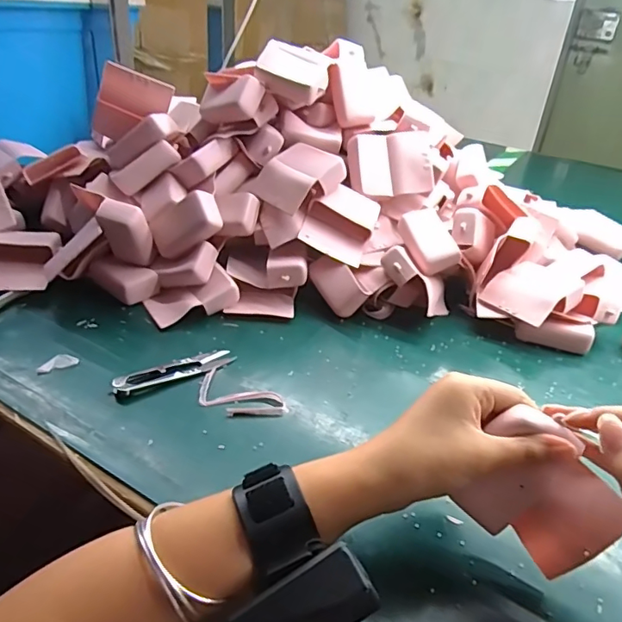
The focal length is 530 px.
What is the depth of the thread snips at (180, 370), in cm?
45.2
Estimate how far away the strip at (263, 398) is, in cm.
43.2
